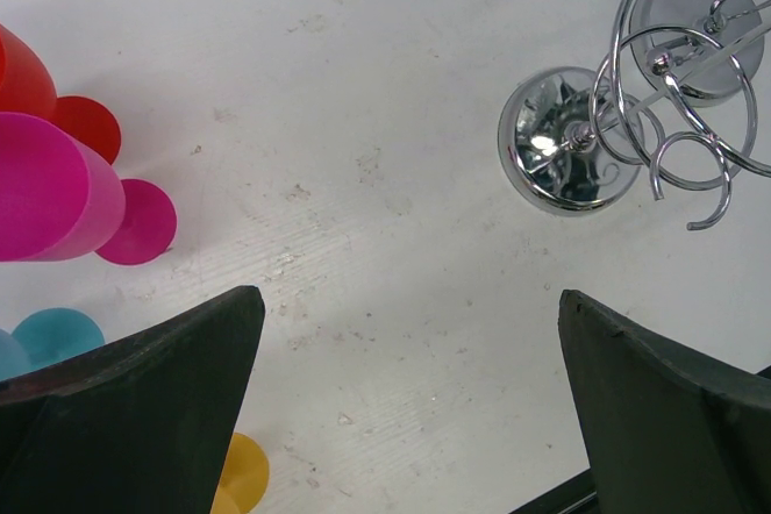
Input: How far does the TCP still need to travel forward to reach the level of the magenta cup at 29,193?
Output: 11.1 cm
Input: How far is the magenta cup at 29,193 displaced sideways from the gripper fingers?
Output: 21.7 cm left
